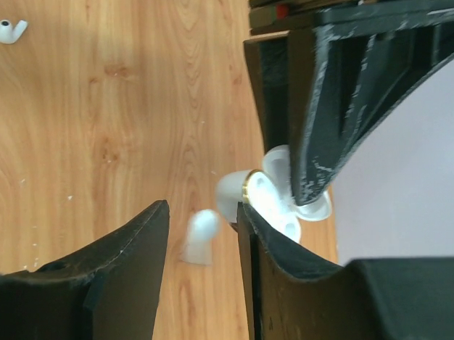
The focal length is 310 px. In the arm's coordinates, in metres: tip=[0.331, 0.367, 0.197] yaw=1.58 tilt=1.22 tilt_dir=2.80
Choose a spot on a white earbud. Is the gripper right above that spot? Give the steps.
White earbud: pixel (6, 34)
Going straight down, the gripper lands at: (74, 221)
Error right in the picture ≈ -0.071 m
Error up in the picture ≈ 0.152 m
Picture right, in the arm's axes = (cos(yaw), sin(yaw)) = (cos(1.58), sin(1.58)) = (-0.009, 1.000)
Picture up, in the arm's axes = (-sin(yaw), cos(yaw)) = (-1.000, -0.009)
Move = error right × picture right + error up × picture up = -0.071 × (-0.009, 1.000) + 0.152 × (-1.000, -0.009) = (-0.151, -0.072) m
Target = tip + move = (0.331, 0.367) + (-0.151, -0.072) = (0.180, 0.295) m
Distance to move = √((-0.151)² + (-0.072)²) = 0.167 m
Lined up (within 0.02 m)? 0.167 ≥ 0.02, so no
